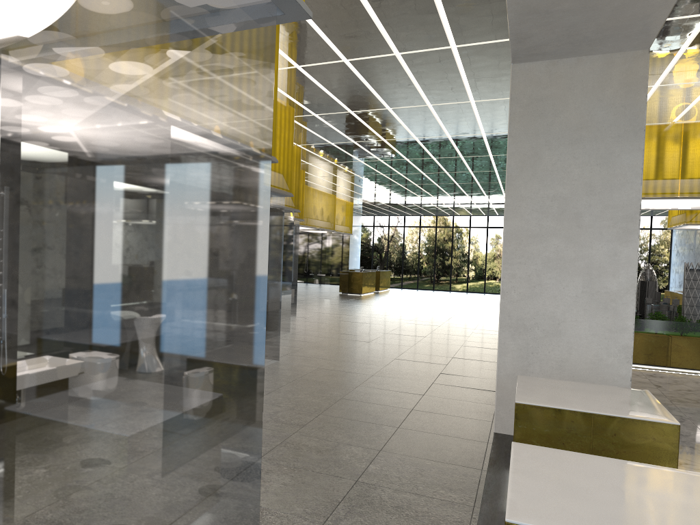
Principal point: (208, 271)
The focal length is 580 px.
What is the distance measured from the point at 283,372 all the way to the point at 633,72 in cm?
779

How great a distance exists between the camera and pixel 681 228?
24691 millimetres

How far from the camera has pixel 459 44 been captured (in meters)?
9.18

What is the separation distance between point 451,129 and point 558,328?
8.45 meters

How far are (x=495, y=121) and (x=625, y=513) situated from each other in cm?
1287

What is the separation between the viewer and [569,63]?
26.5 ft

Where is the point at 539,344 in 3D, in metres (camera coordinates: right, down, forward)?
(4.70, 1.04, 8.30)

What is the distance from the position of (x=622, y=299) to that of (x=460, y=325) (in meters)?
15.1

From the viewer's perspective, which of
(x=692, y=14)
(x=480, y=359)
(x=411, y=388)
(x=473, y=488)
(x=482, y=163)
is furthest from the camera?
(x=482, y=163)

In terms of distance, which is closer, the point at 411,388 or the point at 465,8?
the point at 465,8

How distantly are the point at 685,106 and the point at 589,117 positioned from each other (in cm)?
666

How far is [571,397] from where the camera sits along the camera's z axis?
596cm

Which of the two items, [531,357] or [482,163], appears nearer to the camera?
[531,357]

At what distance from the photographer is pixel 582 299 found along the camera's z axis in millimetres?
8039

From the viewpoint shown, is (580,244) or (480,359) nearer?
(580,244)

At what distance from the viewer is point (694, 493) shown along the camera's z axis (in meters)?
3.53

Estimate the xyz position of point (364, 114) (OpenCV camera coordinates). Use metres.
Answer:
(3.74, -3.73, 13.89)

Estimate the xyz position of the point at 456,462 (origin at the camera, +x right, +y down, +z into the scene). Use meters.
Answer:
(3.08, 2.38, 7.26)

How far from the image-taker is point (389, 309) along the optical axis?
92.6ft

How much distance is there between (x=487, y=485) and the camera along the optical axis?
6.55m

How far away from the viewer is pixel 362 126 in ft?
49.7

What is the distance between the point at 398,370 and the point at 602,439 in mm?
7728

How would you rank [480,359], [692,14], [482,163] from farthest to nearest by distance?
[482,163] > [480,359] > [692,14]
